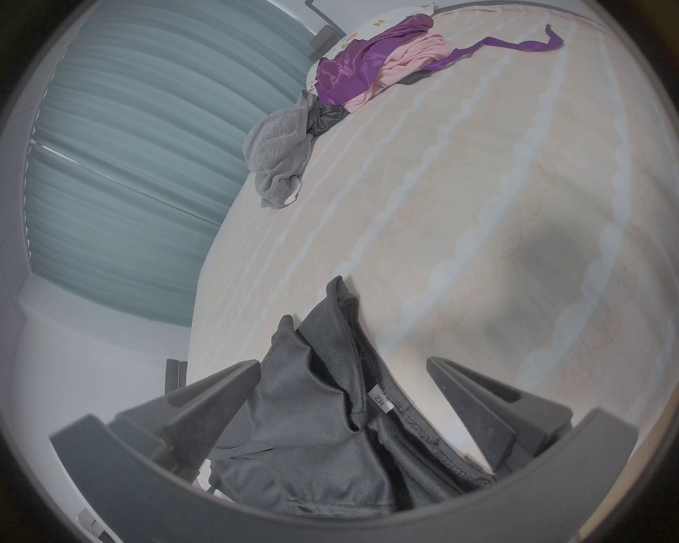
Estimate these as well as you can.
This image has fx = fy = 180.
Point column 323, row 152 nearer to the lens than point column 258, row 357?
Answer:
nope
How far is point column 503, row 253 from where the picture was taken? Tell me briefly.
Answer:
That's 8.6 cm.
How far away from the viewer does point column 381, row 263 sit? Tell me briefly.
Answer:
I'd say 14.7 cm.
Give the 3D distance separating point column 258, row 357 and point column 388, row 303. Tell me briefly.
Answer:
Around 21.1 cm.
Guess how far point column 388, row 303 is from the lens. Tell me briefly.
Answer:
About 13.2 cm.
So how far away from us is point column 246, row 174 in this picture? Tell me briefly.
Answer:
That's 127.0 cm.
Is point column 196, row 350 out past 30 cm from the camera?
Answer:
yep
